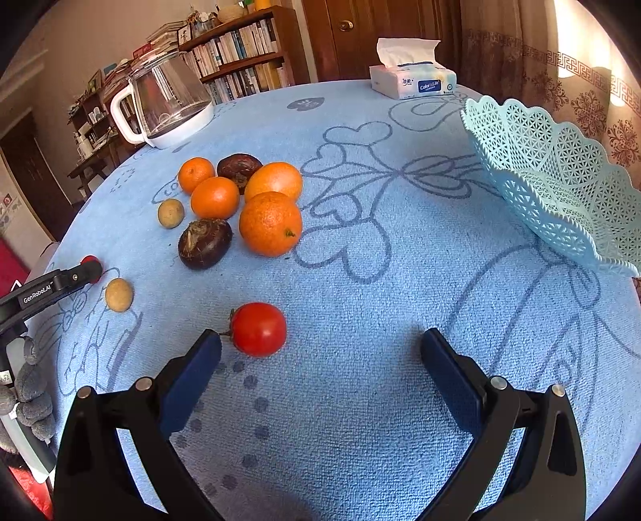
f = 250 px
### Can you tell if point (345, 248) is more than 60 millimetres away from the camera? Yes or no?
yes

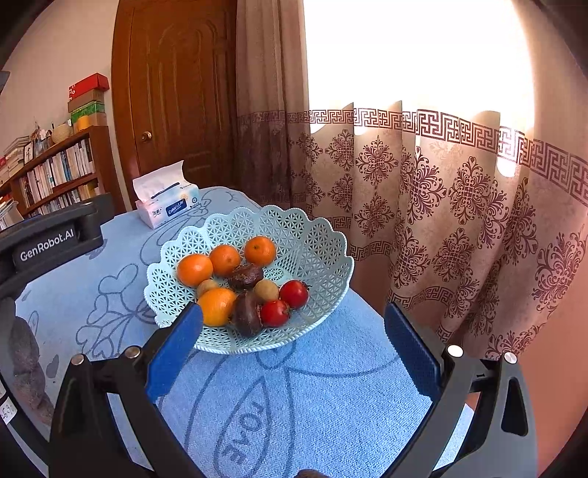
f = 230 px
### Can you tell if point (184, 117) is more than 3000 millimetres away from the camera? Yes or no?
no

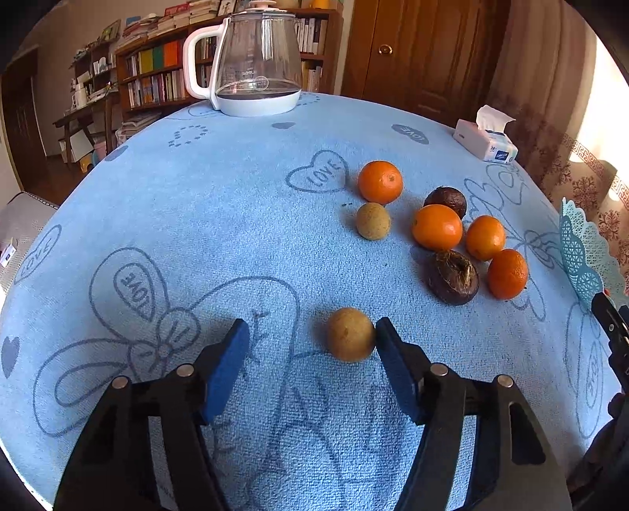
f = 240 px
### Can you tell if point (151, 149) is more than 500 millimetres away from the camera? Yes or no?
no

